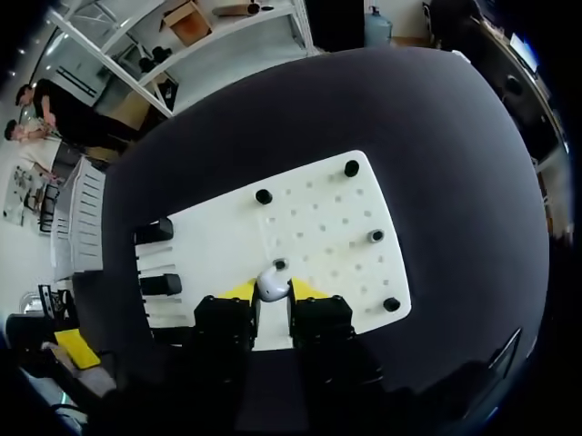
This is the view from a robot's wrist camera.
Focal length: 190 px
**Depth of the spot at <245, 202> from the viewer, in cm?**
Around 18 cm.

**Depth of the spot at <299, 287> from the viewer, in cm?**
Around 10 cm.

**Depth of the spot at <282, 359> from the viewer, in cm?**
Around 14 cm.

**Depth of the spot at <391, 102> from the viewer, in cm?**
Around 17 cm.

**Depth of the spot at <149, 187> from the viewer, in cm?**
Around 23 cm.

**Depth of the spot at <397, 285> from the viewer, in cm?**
Around 13 cm.

